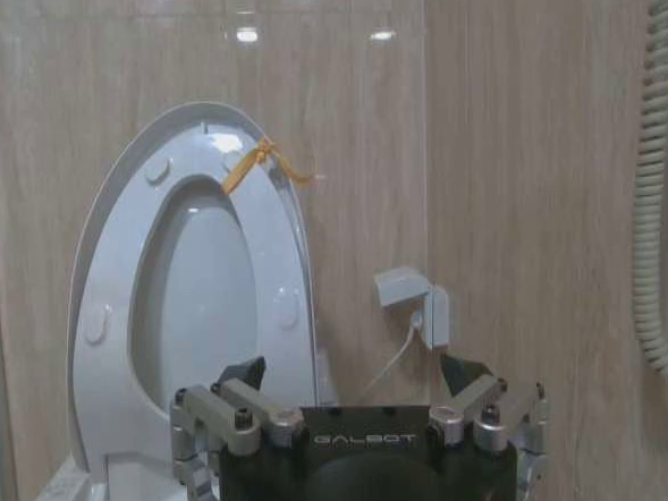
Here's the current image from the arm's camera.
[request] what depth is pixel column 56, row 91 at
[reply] Around 85.6 cm.
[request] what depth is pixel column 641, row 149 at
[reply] Around 29.1 cm.
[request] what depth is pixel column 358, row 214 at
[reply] Around 93.4 cm.
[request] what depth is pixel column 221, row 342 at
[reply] Around 62.8 cm.
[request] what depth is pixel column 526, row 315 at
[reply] Around 50.7 cm.
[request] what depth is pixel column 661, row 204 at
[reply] Around 28.3 cm.
